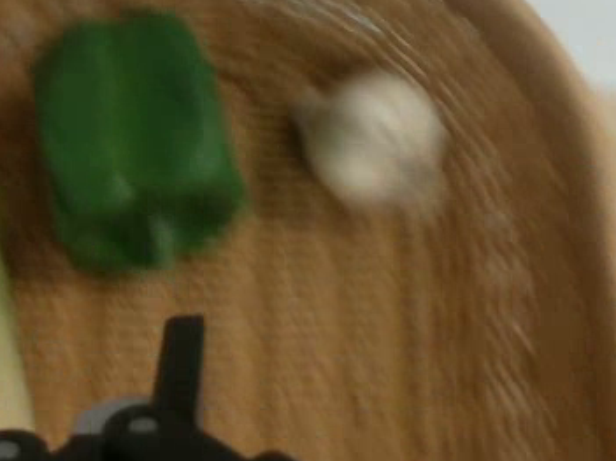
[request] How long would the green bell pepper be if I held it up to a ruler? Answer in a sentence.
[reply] Along its longest axis, the green bell pepper measures 0.08 m.
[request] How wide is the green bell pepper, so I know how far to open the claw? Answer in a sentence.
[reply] The estimated width of the green bell pepper is 0.06 m.
